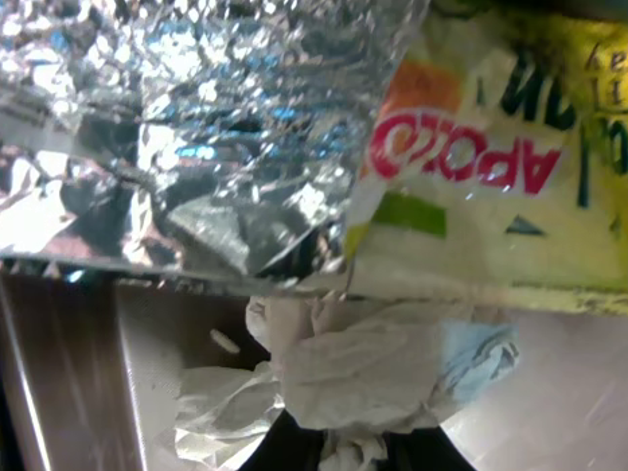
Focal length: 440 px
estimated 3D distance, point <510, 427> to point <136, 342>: 9.0 centimetres.
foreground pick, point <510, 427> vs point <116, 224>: Point <116, 224>.
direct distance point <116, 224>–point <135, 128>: 1.1 centimetres.
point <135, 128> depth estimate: 5.1 centimetres.
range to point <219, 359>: 9.8 centimetres.
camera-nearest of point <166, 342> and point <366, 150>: Point <366, 150>.
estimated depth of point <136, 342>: 9.7 centimetres.
